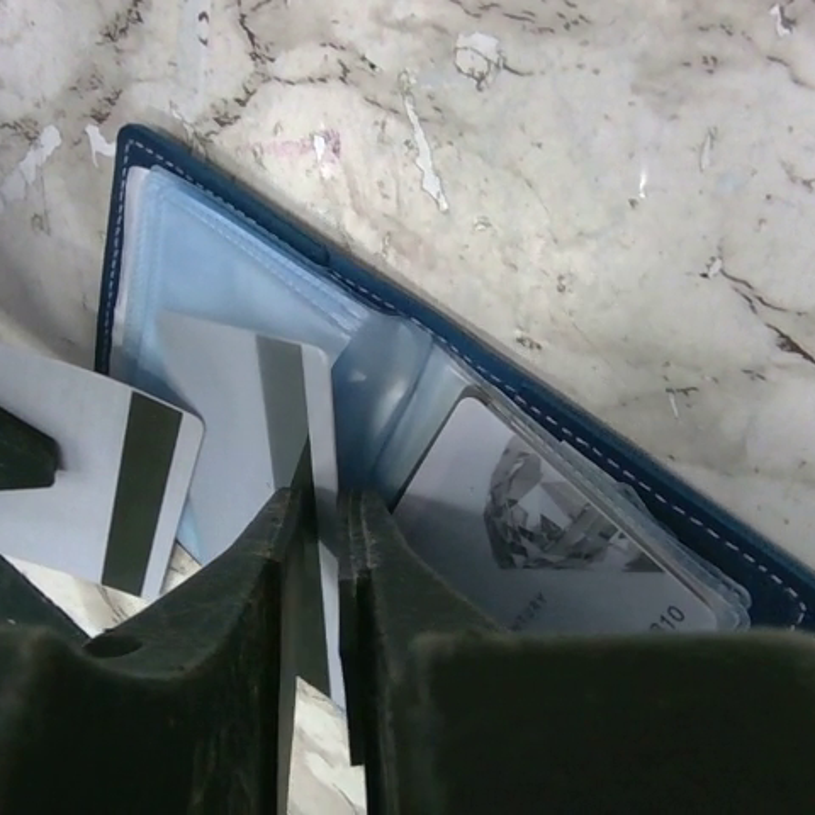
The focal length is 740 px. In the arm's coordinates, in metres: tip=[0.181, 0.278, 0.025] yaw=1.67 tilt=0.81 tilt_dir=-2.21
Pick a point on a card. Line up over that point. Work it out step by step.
Card: pixel (90, 527)
Spot straight below the gripper: (364, 479)
Offset right in the picture ≈ -0.076 m
Offset up in the picture ≈ -0.029 m
Picture right, in the arm's axes = (cos(yaw), sin(yaw)) = (cos(1.67), sin(1.67)) = (-0.099, 0.995)
Picture up, in the arm's axes = (-sin(yaw), cos(yaw)) = (-0.995, -0.099)
Move = offset right × picture right + offset up × picture up = -0.076 × (-0.099, 0.995) + (-0.029) × (-0.995, -0.099) = (0.036, -0.073) m
Goal = tip + move = (0.181, 0.278) + (0.036, -0.073) = (0.217, 0.205) m
Distance to move = √(0.036² + (-0.073)²) = 0.081 m
Lined up before moving (within 0.02 m)? 0.081 ≥ 0.02, so no
